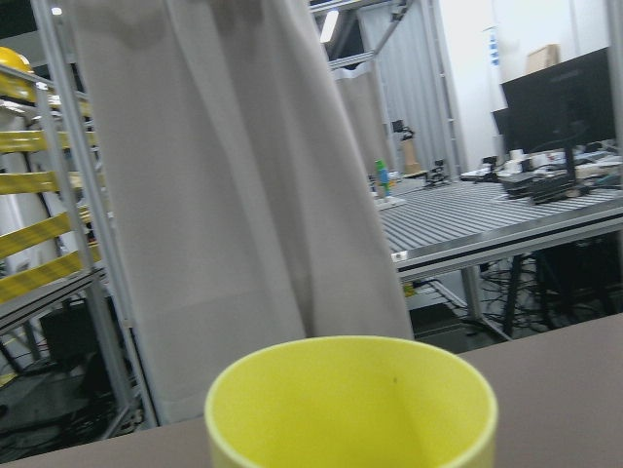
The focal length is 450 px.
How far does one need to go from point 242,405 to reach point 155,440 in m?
0.340

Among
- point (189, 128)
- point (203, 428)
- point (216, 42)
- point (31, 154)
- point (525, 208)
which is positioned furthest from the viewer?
point (31, 154)

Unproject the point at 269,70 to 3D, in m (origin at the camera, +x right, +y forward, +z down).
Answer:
(-0.085, 0.904, -0.330)

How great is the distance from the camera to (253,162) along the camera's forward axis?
2.950 feet

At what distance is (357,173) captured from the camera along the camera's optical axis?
2.949ft

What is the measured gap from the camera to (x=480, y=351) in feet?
1.433

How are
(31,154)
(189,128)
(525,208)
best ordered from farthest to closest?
(31,154)
(525,208)
(189,128)

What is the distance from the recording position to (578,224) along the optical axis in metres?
0.936

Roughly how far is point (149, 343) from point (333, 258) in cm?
42.8

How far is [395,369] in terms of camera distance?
0.487 ft

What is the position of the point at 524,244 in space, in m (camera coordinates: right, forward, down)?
(0.440, 0.936, 0.017)

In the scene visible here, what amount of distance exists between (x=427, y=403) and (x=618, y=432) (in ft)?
0.737

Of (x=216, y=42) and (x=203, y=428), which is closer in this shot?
(x=203, y=428)

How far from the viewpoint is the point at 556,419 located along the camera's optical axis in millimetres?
310

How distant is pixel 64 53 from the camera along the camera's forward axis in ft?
2.969

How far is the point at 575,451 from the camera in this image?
0.907ft

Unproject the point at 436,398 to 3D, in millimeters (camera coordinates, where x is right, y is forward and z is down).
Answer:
(38, 137, 49)

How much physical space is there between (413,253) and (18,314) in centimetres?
137.3

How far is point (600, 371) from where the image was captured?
352 mm

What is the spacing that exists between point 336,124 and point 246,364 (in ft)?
2.596

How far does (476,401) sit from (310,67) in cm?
83.3

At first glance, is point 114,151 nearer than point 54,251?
Yes

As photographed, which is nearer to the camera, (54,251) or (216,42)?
(216,42)
